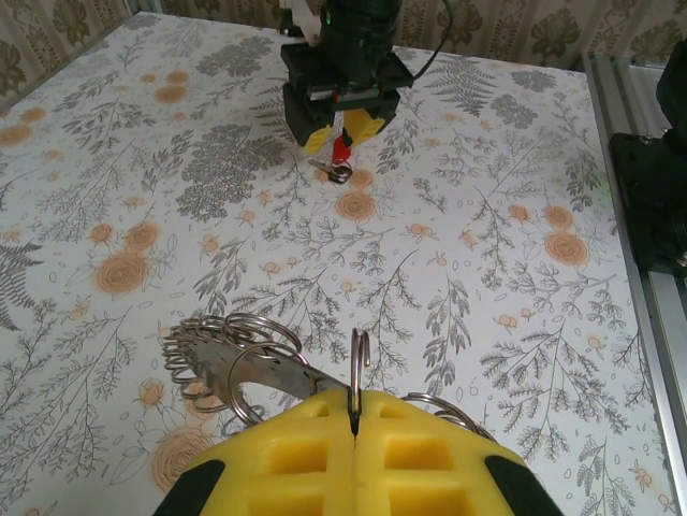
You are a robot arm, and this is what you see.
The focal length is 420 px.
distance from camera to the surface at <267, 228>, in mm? 395 millimeters
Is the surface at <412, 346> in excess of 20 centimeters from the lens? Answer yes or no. yes
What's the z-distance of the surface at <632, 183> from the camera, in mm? 428 millimeters
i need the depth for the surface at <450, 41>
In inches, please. 25.9 inches
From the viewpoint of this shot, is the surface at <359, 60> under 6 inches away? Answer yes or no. no
